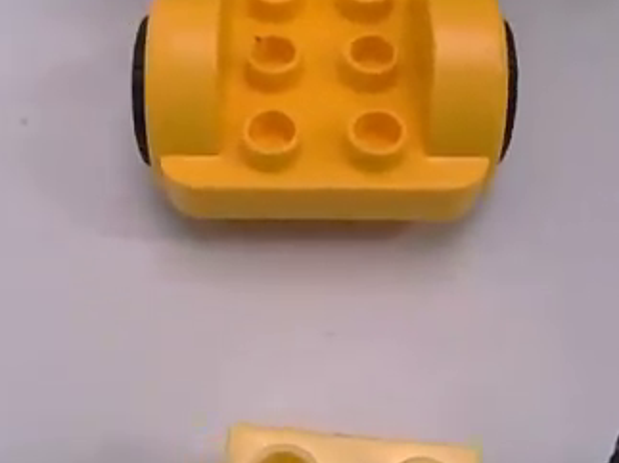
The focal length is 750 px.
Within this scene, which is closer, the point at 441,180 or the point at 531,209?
the point at 441,180

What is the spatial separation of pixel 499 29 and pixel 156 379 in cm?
7.6

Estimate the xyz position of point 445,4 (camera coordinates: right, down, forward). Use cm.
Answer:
(2.1, -3.6, 11.7)

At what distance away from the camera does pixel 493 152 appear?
4.62 inches

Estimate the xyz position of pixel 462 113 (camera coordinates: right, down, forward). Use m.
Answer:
(0.023, -0.018, 0.115)

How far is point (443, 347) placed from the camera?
0.123 meters

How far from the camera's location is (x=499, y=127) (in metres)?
0.116

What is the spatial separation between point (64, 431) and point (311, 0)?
84mm

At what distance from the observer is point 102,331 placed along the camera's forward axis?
0.122 meters

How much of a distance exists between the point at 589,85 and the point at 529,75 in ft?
0.038

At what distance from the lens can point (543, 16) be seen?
0.526 ft

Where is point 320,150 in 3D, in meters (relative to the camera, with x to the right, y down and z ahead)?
(0.002, -0.013, 0.117)

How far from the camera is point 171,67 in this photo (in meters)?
0.112

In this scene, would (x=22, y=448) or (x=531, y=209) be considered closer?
(x=22, y=448)

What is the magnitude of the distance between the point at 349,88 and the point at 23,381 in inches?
2.78

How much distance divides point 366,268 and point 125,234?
0.043 m

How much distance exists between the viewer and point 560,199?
0.451ft

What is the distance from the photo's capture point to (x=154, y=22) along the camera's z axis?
0.377 ft

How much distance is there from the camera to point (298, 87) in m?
0.123
